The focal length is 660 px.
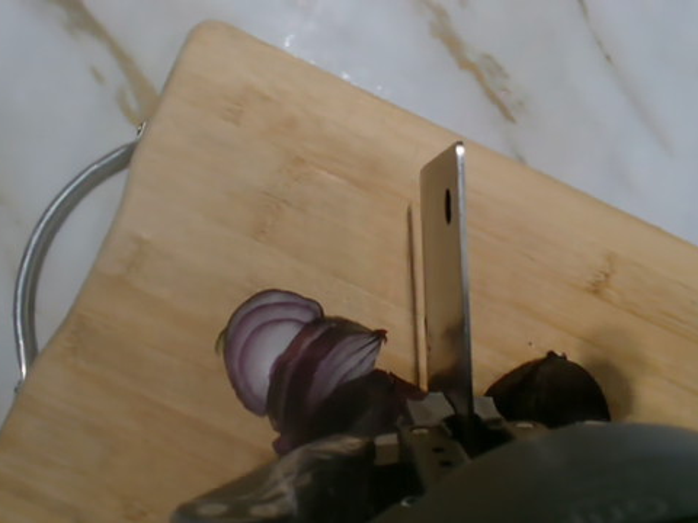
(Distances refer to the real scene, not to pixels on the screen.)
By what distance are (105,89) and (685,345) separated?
28.0 cm

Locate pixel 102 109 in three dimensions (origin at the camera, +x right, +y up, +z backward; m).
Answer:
(-0.111, 0.068, -0.296)

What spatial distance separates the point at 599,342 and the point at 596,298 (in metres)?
0.019

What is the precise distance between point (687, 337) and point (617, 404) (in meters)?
0.042

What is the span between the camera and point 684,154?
1.019ft

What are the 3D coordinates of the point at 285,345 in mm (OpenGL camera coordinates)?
(-25, -33, -258)

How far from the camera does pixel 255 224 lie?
281 millimetres

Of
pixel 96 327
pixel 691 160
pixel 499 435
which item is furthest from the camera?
pixel 691 160

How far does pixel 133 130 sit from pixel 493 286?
17.5cm

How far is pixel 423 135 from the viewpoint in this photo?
0.284 meters

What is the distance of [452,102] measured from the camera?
30.5cm

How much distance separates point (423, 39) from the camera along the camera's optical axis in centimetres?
30.5

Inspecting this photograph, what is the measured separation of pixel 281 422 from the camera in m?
0.251

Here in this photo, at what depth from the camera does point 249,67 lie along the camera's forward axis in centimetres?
28.1

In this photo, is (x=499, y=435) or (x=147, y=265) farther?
(x=147, y=265)

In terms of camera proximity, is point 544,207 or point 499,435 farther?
point 544,207

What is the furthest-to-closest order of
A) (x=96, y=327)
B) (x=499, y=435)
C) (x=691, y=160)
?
(x=691, y=160) → (x=96, y=327) → (x=499, y=435)

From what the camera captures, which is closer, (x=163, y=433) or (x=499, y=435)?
(x=499, y=435)

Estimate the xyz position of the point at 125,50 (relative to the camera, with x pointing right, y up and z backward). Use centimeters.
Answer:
(-10.1, 9.5, -29.7)

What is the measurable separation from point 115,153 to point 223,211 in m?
0.056

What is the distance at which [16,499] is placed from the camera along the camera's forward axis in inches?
10.81

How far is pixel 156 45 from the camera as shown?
297 mm

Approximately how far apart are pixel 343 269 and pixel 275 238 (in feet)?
0.105
